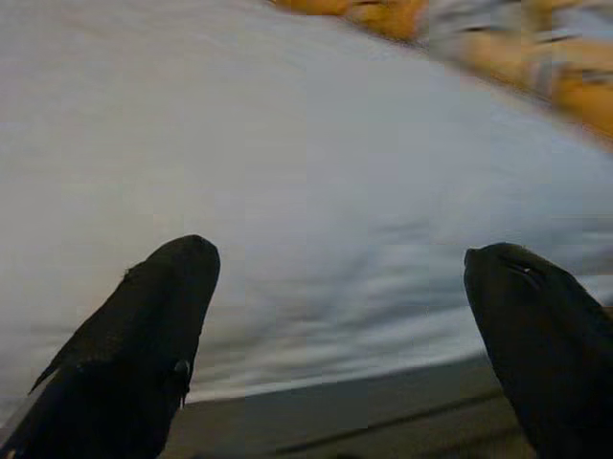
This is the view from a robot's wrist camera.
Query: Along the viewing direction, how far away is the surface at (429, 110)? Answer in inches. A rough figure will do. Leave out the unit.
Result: 18
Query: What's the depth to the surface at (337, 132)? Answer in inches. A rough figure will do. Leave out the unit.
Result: 17
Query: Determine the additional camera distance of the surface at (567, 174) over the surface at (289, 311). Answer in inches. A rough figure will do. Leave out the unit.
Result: 2
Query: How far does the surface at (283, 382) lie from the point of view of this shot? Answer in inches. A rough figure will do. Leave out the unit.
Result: 14
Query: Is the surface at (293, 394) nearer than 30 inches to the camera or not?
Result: yep
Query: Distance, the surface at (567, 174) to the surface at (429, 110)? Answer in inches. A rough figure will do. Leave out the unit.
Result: 6
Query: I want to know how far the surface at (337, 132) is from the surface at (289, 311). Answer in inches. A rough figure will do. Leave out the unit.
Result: 8
